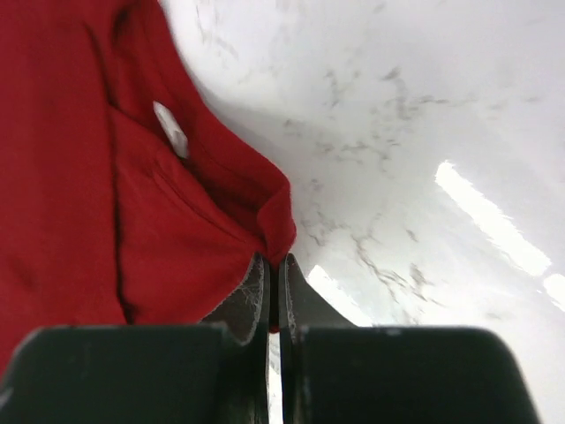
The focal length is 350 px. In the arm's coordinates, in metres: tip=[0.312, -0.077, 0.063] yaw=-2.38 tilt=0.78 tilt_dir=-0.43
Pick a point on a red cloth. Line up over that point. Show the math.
Red cloth: at (120, 234)
Going straight down, the gripper lands at: (304, 238)
Gap right in the picture: about -0.116 m
Gap up in the picture: about -0.003 m
Picture right, in the arm's axes = (cos(yaw), sin(yaw)) = (cos(-2.38), sin(-2.38)) = (-0.724, -0.690)
Picture up, in the arm's axes = (-sin(yaw), cos(yaw)) = (0.690, -0.724)
Move = gap right * picture right + gap up * picture up = -0.116 * (-0.724, -0.690) + (-0.003) * (0.690, -0.724) = (0.082, 0.082) m
Target = tip + move = (0.312, -0.077) + (0.082, 0.082) = (0.394, 0.005) m
Length of the move = sqrt(0.082^2 + 0.082^2) = 0.116 m
Lined up to begin with (within 0.02 m)? 0.116 >= 0.02, so no
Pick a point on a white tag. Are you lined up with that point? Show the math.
White tag: at (173, 132)
Going straight down, the gripper lands at: (304, 238)
Gap right in the picture: about -0.070 m
Gap up in the picture: about 0.058 m
Picture right, in the arm's axes = (cos(yaw), sin(yaw)) = (cos(-2.38), sin(-2.38)) = (-0.724, -0.690)
Picture up, in the arm's axes = (-sin(yaw), cos(yaw)) = (0.690, -0.724)
Move = gap right * picture right + gap up * picture up = -0.070 * (-0.724, -0.690) + 0.058 * (0.690, -0.724) = (0.091, 0.006) m
Target = tip + move = (0.312, -0.077) + (0.091, 0.006) = (0.403, -0.071) m
Length of the move = sqrt(0.091^2 + 0.006^2) = 0.091 m
Lined up (within 0.02 m)? 0.091 >= 0.02, so no
